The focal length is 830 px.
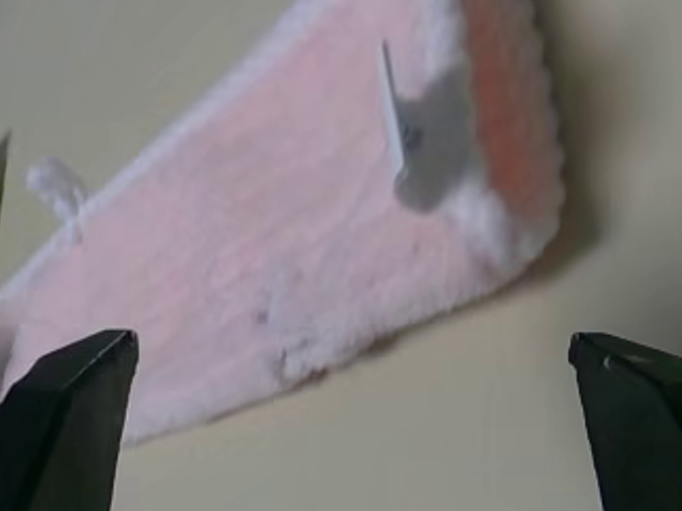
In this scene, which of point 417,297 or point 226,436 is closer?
point 417,297

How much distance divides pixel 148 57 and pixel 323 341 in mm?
238

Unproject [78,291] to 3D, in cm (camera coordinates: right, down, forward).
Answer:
(-12.0, 1.6, 37.0)

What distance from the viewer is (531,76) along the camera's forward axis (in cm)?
18.7

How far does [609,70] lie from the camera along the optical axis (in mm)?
175

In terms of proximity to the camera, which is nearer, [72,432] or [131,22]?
[72,432]

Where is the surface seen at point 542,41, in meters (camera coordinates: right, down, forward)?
(0.045, -0.048, 0.193)

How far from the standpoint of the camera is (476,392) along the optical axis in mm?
184

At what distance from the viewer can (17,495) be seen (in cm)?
7.8

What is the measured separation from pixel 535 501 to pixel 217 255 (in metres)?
0.142

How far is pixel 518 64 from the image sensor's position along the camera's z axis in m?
0.188

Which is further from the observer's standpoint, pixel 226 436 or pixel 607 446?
pixel 226 436

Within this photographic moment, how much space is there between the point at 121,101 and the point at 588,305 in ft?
1.059

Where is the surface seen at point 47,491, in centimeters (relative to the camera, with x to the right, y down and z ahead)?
(-3.1, 2.5, 8.4)

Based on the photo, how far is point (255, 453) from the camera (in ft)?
0.825

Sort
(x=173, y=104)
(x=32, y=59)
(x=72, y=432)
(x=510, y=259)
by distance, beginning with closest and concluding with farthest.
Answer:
(x=72, y=432), (x=510, y=259), (x=173, y=104), (x=32, y=59)

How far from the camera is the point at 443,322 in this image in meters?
0.198

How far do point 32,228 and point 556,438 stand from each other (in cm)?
44.4

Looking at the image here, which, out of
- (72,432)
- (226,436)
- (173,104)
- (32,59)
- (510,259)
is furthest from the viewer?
(32,59)

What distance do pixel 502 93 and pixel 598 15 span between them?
25mm

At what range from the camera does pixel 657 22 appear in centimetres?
16.8

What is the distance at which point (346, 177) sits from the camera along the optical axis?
22.6 centimetres

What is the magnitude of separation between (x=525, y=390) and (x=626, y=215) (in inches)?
1.58
